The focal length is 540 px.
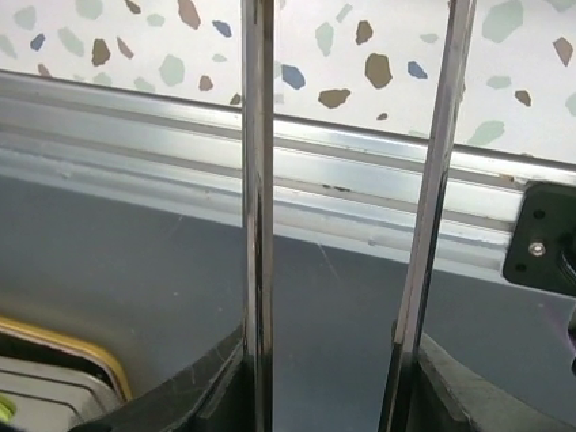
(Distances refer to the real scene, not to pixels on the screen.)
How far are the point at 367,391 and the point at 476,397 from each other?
384 millimetres

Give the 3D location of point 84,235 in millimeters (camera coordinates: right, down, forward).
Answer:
(-168, 17, 460)

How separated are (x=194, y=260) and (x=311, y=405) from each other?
0.597ft

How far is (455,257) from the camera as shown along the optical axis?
33.4cm

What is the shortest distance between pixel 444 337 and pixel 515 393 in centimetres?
7.6

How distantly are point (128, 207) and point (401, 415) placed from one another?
0.345m

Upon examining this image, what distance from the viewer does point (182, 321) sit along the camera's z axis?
1.582ft

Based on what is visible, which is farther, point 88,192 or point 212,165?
point 88,192

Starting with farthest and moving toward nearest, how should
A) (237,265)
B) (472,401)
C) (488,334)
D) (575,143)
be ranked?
1. (237,265)
2. (488,334)
3. (575,143)
4. (472,401)

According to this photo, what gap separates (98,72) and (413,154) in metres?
0.207

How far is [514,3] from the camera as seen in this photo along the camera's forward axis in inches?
9.67

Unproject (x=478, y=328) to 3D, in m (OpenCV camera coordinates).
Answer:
(0.135, 0.079, 0.363)

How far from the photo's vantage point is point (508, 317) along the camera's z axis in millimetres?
348

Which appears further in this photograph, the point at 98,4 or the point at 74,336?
the point at 74,336

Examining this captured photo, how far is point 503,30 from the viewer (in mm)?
254

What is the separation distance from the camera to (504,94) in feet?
0.885

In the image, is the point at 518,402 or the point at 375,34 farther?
the point at 375,34

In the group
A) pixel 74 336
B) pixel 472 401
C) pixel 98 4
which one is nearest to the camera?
pixel 472 401

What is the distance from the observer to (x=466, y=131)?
28.8 centimetres

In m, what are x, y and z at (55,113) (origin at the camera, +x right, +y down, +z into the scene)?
(-0.161, -0.070, 0.393)

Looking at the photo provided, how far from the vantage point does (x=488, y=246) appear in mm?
321

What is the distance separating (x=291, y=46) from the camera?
0.985ft

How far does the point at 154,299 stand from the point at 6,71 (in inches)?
8.14
